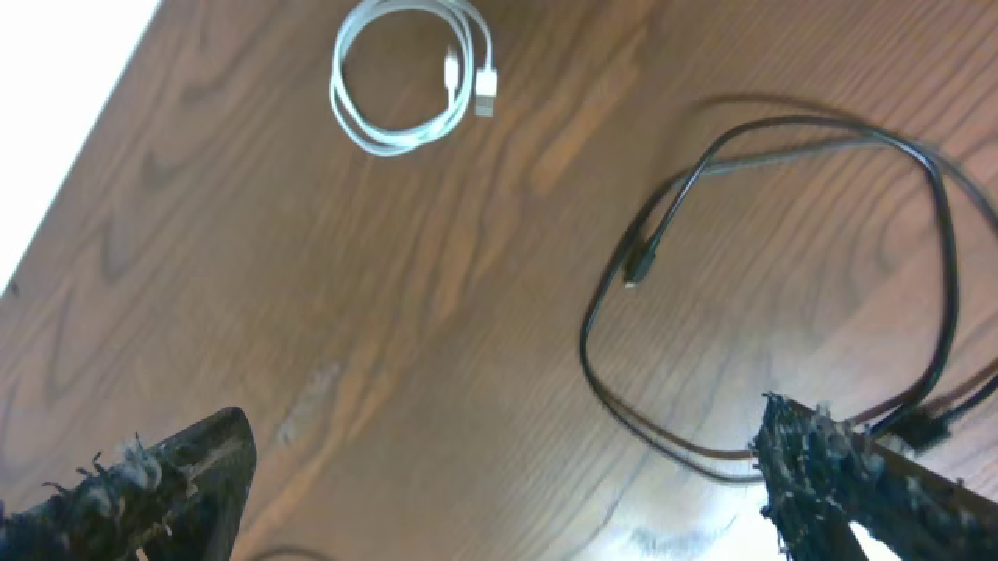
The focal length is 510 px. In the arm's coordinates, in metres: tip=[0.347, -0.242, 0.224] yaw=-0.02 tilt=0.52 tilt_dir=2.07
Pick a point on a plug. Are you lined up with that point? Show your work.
Plug: at (487, 77)
Going straight down, the gripper lands at: (598, 339)
Gap right in the picture ≈ -0.071 m
Gap up in the picture ≈ 0.172 m
Picture right, in the arm's axes = (cos(yaw), sin(yaw)) = (cos(-0.02), sin(-0.02)) = (1.000, -0.020)
Picture up, in the arm's axes = (-sin(yaw), cos(yaw)) = (0.020, 1.000)
Move = gap right · picture right + gap up · picture up = -0.071 · (1.000, -0.020) + 0.172 · (0.020, 1.000) = (-0.068, 0.173) m
Goal = tip + move = (0.347, -0.242) + (-0.068, 0.173) = (0.279, -0.069) m
Length of the move = √((-0.068)² + 0.173²) = 0.186 m
Lined up (within 0.02 m)? 0.186 ≥ 0.02, so no
